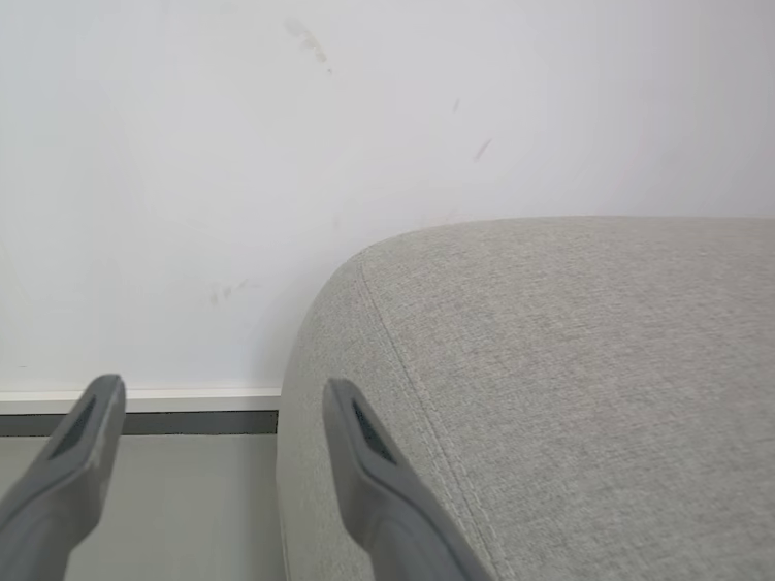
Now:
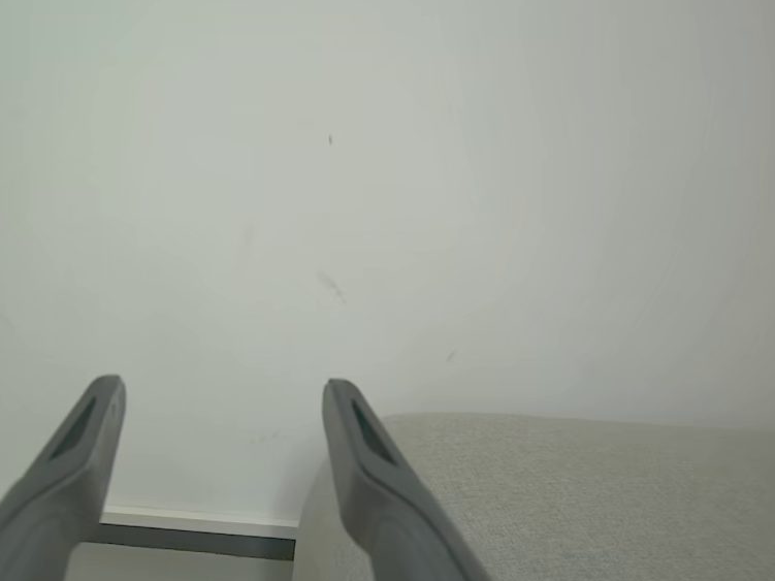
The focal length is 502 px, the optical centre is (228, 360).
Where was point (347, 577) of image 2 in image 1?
hidden
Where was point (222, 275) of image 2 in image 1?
[141, 31]
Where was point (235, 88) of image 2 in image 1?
out of view
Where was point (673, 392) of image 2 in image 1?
[771, 184]
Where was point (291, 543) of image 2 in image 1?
[273, 414]
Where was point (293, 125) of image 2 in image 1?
out of view
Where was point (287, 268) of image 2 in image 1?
[243, 11]
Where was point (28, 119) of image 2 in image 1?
out of view
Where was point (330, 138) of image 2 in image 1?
out of view
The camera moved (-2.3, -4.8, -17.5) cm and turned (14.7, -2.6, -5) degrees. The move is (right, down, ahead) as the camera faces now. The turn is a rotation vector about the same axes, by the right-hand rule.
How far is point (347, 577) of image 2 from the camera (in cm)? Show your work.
Same point in image 1: hidden, so can't triangulate
Estimated depth: about 37.1 cm
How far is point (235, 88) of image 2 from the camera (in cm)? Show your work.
Same point in image 1: out of view, so can't triangulate
Estimated depth: about 52.9 cm
